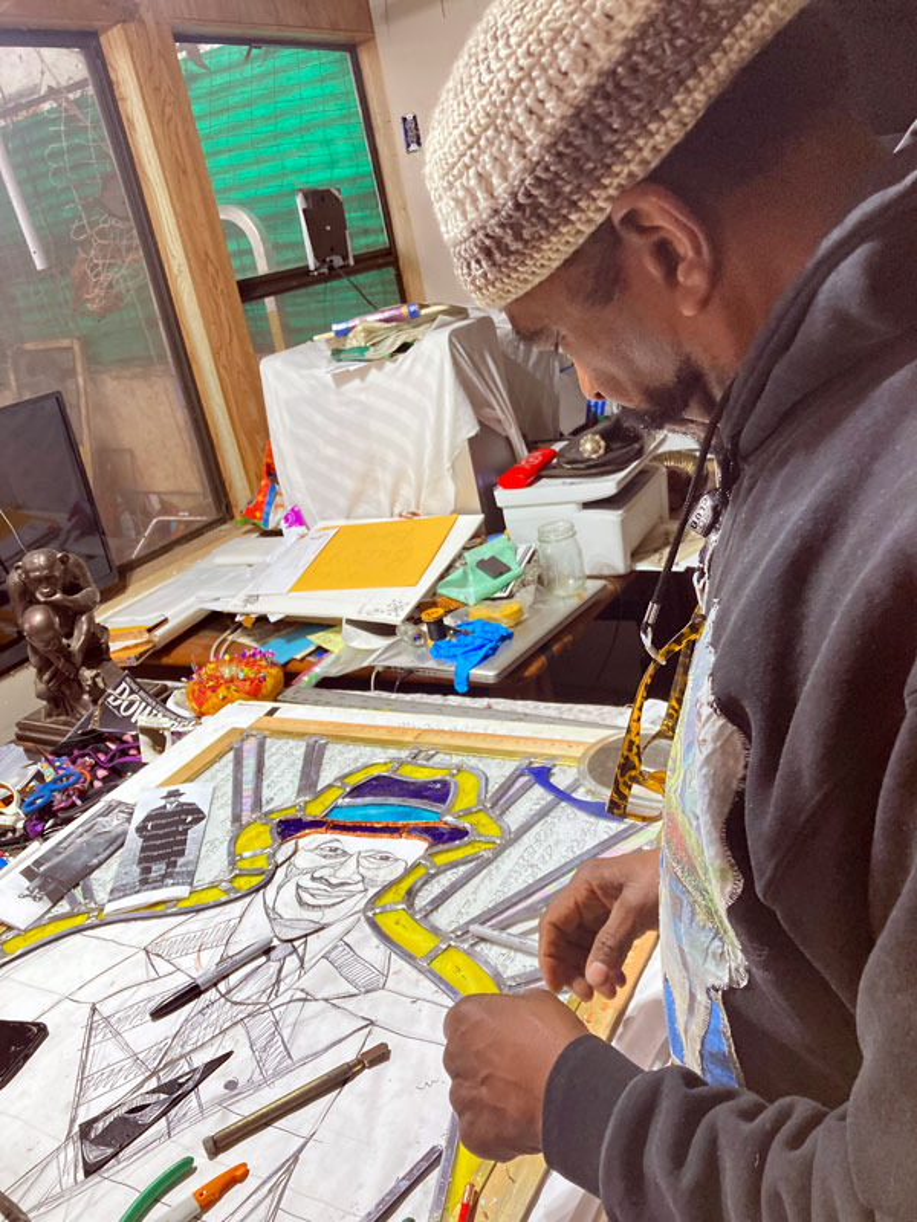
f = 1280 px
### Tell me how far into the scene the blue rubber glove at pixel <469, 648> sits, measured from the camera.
186 cm, roughly.

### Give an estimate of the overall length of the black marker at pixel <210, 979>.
Best guess, 13 cm.

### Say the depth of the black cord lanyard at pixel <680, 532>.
Looks like 104 cm.

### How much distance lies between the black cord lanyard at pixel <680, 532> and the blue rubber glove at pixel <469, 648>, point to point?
Roughly 84 cm.

